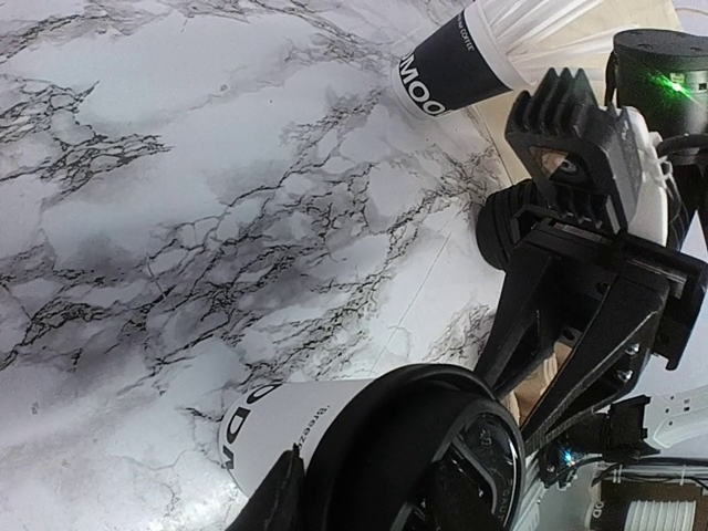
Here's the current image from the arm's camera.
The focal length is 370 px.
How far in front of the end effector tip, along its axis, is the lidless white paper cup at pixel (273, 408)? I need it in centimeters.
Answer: 4.5
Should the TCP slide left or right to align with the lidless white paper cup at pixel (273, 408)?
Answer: left
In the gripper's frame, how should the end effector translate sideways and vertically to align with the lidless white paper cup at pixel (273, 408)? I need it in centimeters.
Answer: 3.7 to the left, 2.3 down
